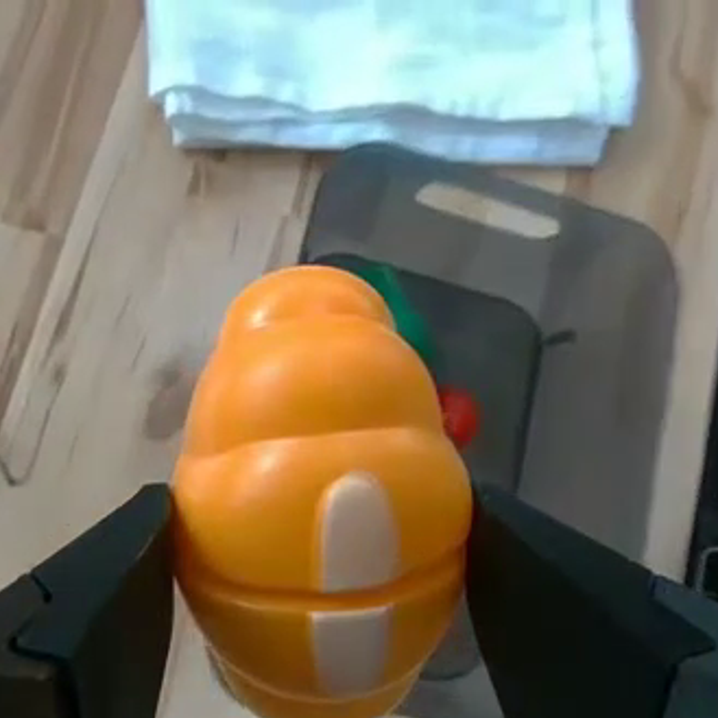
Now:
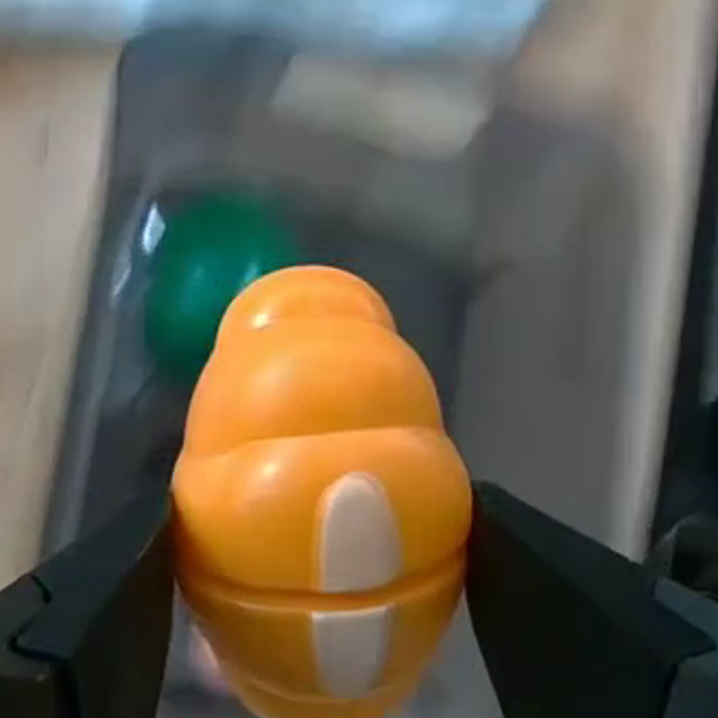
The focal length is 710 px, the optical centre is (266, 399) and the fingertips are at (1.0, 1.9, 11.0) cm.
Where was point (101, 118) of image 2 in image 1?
[280, 215]
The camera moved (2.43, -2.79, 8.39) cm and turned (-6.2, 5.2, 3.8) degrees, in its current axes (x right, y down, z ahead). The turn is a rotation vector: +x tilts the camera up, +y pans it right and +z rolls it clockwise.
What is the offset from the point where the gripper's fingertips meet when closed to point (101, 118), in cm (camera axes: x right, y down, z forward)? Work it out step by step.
In image 1: (280, 215)
Lens distortion: small
Without the rotation = (280, 215) rotated by (6.2, -5.2, -3.8) degrees = (199, 131)
Disparity in x = 199 − 101 = 98 px
Pixels from centre = 199 − 266 = -67 px
Depth = (focal length × move right − pixels from centre × move ahead) / disparity = (710 × 2.43 − (-67) × 8.39) / 98 = (1725.3 − (-562.13)) / 98 = 2287.43 / 98 = 23.3 cm
Right of the camera = (x − centre x) × depth / focal length = (101 − 266) × 23.3 / 710 = -5.4 cm
Down from the camera = (y − centre y) × depth / focal length = (118 − 399) × 23.3 / 710 = -9.2 cm
From the fingertips = (right, down, depth) − fingertips = (-5.4, -9.2, 23.3) − (1.0, 1.9, 11.0) = (-6.4, -11.1, 12.3) cm
If I closed now, would that point be between the fingertips? no
